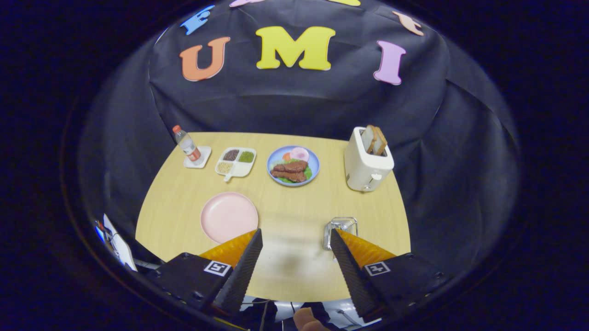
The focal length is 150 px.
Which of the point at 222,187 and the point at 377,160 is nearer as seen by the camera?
the point at 377,160

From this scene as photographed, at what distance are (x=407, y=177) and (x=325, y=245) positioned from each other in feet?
2.977

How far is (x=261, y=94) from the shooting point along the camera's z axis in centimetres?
64.7

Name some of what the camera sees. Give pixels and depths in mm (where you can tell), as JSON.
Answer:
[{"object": "wire holder", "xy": [341, 225]}, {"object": "toaster", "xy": [368, 165], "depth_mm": 422}, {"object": "pink plate", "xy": [228, 216], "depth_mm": 442}]

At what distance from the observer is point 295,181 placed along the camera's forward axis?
1.737 ft

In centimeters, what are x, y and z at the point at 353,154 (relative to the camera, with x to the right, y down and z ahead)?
(20.0, -6.2, 52.0)

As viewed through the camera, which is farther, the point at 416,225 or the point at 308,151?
the point at 416,225

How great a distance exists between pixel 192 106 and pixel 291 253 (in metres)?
1.011

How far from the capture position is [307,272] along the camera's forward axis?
0.330 meters

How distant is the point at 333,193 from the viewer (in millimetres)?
530

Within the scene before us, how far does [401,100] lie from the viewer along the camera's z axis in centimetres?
56.6

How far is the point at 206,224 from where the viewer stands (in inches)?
15.95

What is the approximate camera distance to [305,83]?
1.953 ft

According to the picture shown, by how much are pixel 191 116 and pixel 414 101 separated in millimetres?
1353

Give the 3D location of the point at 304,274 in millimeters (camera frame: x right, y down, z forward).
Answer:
(18, 356, 326)

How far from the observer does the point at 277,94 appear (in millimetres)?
650

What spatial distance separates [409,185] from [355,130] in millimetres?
755
